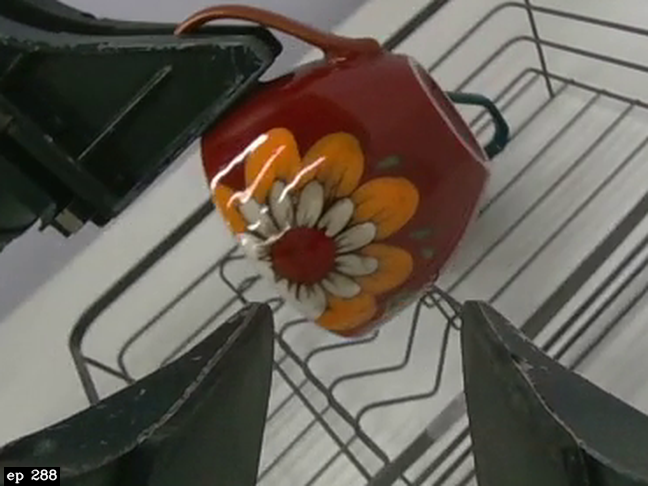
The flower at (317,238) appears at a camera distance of 23.9 cm.
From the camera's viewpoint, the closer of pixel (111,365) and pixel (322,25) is pixel (111,365).
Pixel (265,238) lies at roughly 24.0 cm from the camera.
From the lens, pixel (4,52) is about 24.6 cm away.
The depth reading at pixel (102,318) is 65.5 cm.
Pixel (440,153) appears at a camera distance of 24.0 cm.
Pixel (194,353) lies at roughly 11.3 cm from the camera.
